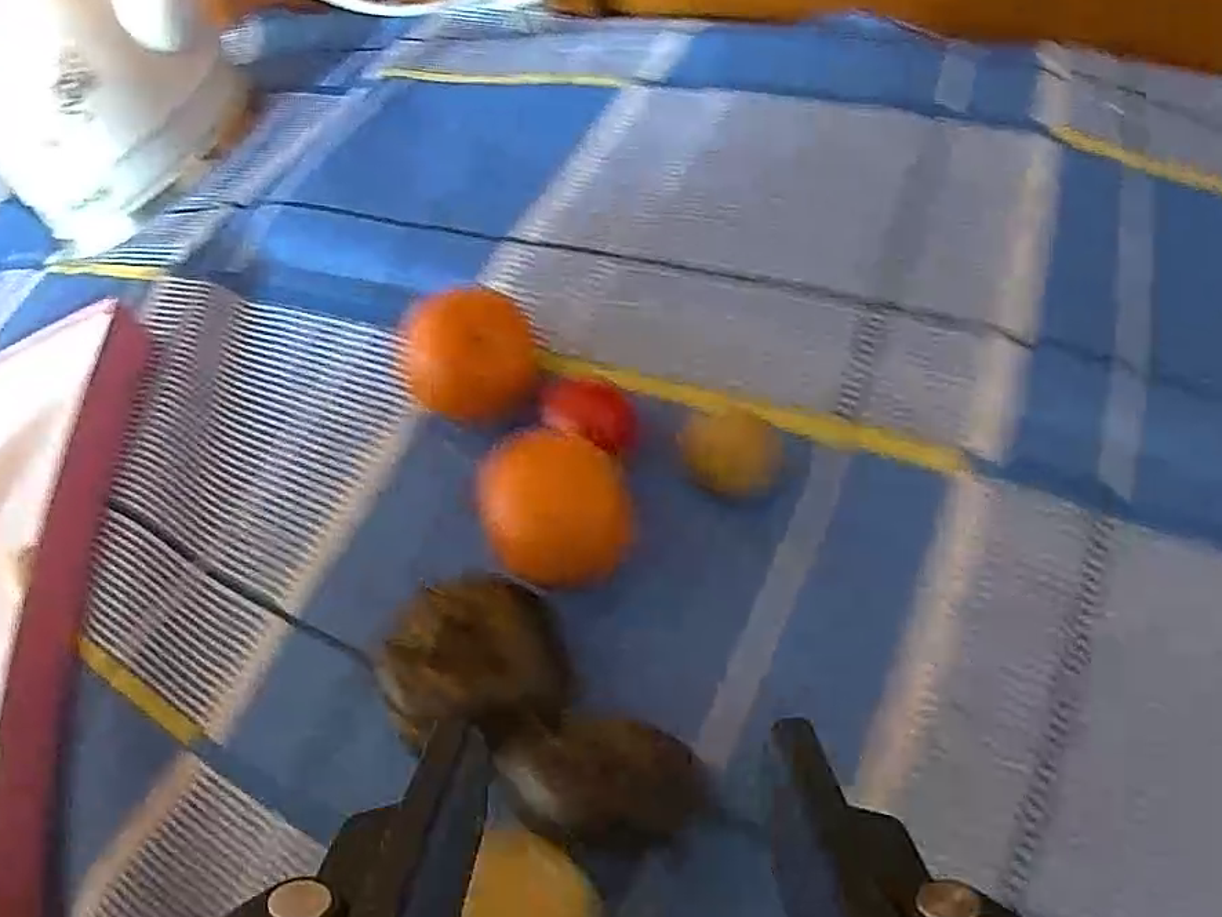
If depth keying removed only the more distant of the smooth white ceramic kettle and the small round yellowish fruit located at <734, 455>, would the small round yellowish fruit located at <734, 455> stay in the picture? yes
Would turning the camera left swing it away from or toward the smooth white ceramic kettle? toward
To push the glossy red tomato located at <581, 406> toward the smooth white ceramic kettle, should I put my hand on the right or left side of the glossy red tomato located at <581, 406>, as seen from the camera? right
